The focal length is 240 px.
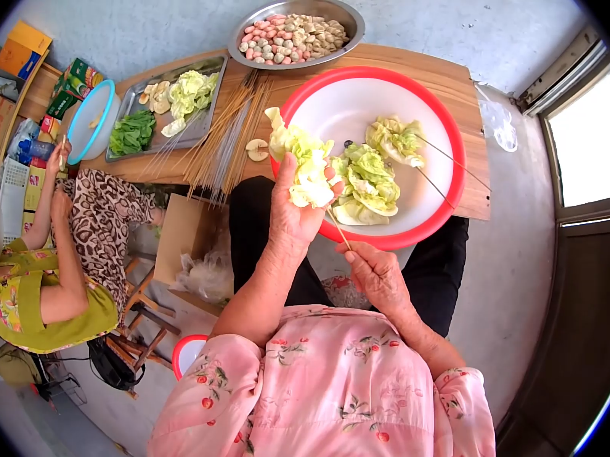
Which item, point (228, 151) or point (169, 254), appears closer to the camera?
point (228, 151)

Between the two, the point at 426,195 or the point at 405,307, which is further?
the point at 426,195

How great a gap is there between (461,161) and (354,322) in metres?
0.350

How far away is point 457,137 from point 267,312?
0.459m

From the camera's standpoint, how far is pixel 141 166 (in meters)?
0.607

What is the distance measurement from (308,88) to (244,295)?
1.314ft

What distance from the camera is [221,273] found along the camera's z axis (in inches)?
23.50

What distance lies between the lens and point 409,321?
0.274 m

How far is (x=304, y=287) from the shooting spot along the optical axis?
0.432 meters

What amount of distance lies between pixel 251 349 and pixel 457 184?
1.397 feet

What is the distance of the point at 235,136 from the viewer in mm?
544

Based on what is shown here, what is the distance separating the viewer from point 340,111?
0.493m

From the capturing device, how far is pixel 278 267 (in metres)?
0.310

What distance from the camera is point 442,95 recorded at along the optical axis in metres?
0.484

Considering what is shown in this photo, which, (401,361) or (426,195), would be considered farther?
(426,195)

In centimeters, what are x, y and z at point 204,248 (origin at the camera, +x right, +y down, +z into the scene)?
(-36.5, 7.4, 79.4)

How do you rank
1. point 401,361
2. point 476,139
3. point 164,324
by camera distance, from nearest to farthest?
point 401,361
point 476,139
point 164,324

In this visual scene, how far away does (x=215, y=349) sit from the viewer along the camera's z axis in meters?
0.252

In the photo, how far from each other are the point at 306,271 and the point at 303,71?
50.9 cm

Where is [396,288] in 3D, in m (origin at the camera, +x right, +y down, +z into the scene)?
(0.116, 0.076, 0.274)

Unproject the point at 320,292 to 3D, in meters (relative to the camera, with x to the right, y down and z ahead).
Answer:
(0.030, 0.125, 0.446)

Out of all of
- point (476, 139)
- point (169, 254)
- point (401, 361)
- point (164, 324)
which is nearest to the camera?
point (401, 361)

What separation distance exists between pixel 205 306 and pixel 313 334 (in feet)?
1.529
